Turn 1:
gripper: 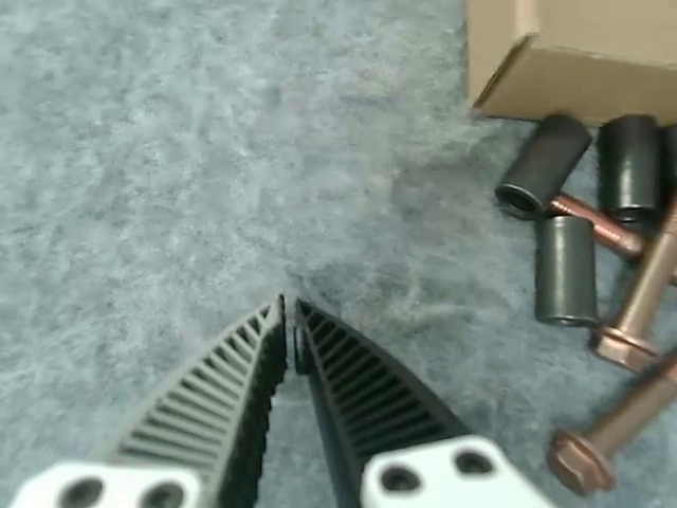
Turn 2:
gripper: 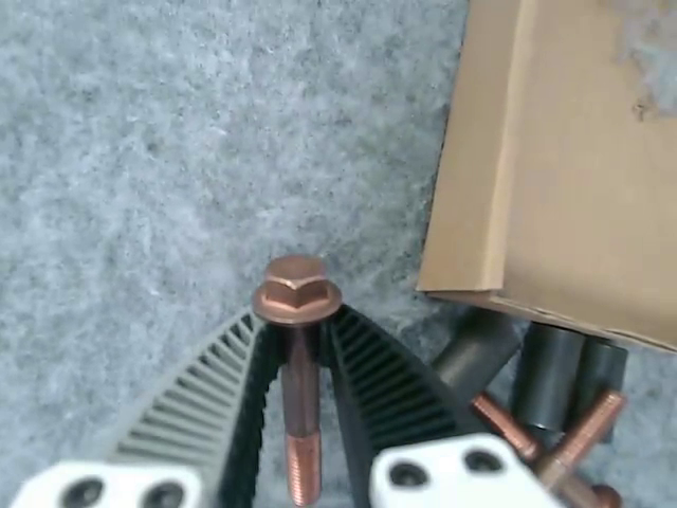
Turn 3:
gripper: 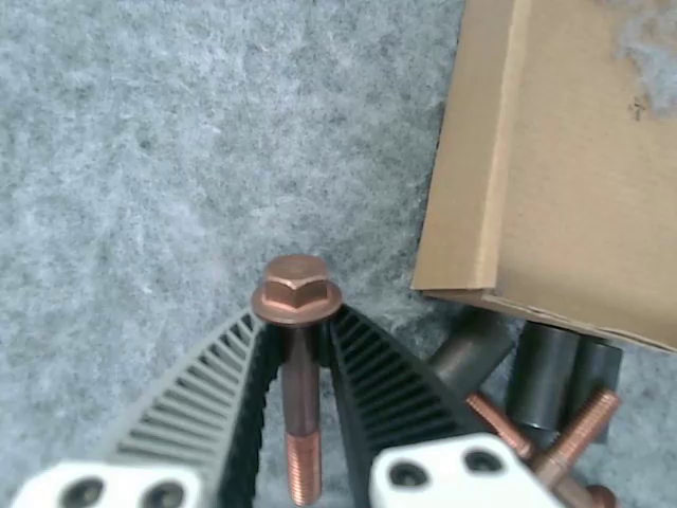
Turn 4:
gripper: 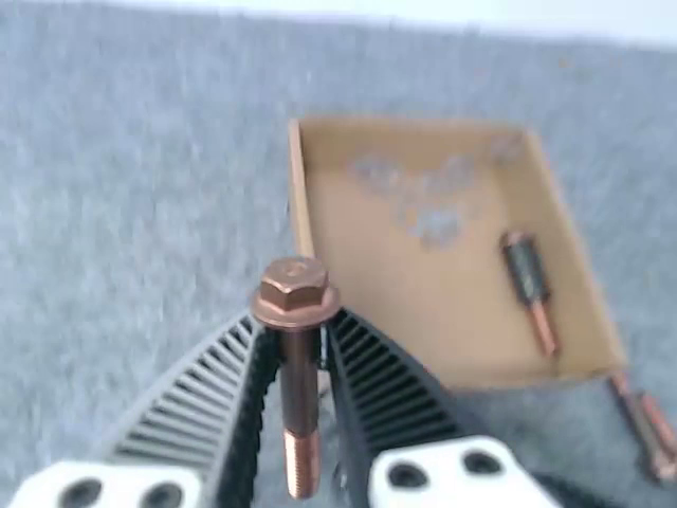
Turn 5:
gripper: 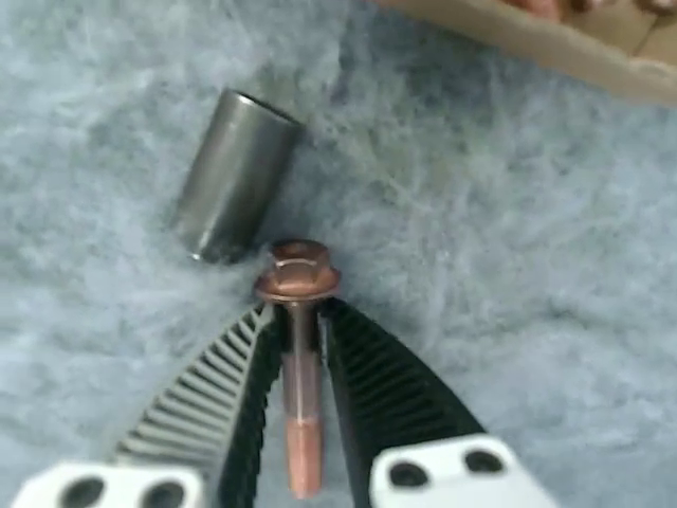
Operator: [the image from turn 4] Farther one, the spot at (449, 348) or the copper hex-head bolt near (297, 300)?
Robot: The spot at (449, 348)
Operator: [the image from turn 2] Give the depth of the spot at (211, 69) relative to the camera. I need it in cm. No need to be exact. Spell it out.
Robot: Fifteen centimetres
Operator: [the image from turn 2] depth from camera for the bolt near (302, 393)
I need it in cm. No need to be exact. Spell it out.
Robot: Thirteen centimetres
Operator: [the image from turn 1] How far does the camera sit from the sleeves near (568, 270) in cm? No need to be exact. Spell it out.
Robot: Fourteen centimetres
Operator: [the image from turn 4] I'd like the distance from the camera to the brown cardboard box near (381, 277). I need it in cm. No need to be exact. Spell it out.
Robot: Twenty-seven centimetres
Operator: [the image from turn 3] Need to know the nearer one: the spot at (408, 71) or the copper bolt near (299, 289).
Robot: The copper bolt near (299, 289)
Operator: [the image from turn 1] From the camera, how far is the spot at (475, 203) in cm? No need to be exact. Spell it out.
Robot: Fifteen centimetres
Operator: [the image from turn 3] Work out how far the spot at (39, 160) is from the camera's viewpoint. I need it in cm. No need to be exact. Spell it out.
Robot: Fourteen centimetres
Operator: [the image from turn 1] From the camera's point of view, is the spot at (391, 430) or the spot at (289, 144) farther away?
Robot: The spot at (289, 144)
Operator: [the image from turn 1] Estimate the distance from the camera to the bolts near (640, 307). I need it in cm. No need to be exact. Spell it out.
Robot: Fourteen centimetres
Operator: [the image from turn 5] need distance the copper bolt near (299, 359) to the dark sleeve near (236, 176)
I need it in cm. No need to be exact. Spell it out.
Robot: Five centimetres
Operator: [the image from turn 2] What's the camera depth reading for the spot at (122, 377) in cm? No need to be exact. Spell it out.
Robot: Fourteen centimetres
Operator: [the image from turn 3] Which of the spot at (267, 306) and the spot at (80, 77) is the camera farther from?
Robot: The spot at (80, 77)
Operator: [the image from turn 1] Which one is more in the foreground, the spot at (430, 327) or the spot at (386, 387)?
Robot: The spot at (386, 387)
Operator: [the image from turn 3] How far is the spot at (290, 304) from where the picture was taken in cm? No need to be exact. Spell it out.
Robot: Twelve centimetres
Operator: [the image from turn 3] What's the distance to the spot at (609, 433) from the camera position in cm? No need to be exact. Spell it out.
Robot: Eighteen centimetres
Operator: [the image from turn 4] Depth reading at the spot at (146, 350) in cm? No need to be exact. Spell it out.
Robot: Twenty-four centimetres
